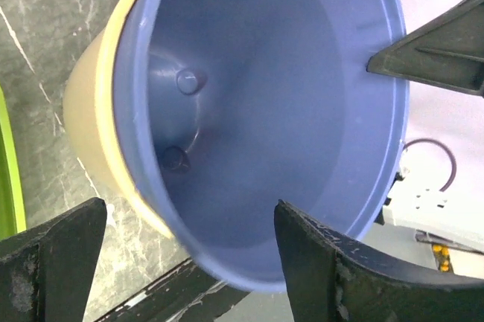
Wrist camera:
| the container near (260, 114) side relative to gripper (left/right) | right |
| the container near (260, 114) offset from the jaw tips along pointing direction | 176 millimetres |
